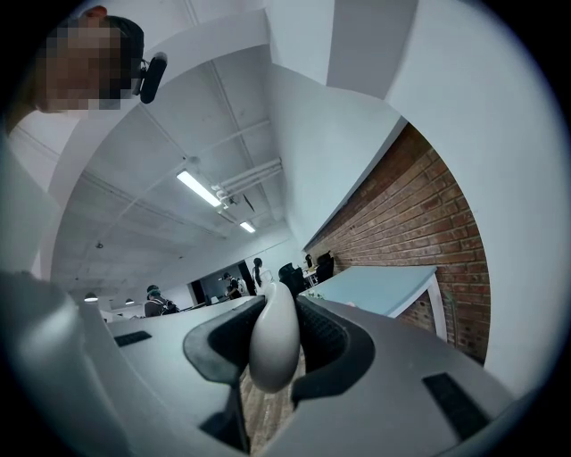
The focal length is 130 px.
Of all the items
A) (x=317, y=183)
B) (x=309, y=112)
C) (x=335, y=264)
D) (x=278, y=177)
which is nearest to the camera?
(x=309, y=112)

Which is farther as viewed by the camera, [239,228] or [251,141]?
[239,228]

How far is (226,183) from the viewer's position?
2.16m

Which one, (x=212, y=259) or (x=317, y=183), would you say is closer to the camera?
(x=317, y=183)

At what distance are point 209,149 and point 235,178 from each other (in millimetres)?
624

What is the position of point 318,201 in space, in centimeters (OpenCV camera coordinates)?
(43.2, -32.8, 150.9)

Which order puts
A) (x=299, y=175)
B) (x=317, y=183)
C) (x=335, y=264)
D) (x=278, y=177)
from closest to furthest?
(x=317, y=183) → (x=299, y=175) → (x=335, y=264) → (x=278, y=177)

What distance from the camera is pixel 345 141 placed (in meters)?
0.67

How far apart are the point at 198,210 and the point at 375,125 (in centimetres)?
387.1

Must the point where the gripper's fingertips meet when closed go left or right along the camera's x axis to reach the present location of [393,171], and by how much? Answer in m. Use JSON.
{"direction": "right", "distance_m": 0.632}

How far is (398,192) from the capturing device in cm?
61.9

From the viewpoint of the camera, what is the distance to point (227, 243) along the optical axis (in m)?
5.17

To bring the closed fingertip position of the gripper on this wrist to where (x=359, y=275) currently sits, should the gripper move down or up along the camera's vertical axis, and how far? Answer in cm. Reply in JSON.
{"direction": "down", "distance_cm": 38.8}

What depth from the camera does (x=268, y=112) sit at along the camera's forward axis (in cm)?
154.7

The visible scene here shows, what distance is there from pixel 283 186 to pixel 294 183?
102.3 centimetres

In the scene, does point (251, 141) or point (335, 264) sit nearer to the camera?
point (251, 141)

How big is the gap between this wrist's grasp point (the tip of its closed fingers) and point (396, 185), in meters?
0.89

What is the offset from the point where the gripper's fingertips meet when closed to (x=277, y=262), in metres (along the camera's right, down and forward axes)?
(-0.131, 1.207, 4.911)

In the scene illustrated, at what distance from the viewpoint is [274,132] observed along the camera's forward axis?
1.83 meters

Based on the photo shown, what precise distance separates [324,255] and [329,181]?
1.32m

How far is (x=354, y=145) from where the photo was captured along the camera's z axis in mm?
627

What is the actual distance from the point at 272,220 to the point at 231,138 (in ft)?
12.48

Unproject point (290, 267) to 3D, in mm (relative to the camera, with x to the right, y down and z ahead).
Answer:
(138, 587, 2050)

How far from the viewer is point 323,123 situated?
75.9cm

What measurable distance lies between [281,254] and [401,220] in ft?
15.08

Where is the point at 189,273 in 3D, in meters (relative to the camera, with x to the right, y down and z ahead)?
(-3.742, 1.790, 4.738)

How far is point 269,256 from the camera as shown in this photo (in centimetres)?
506.8
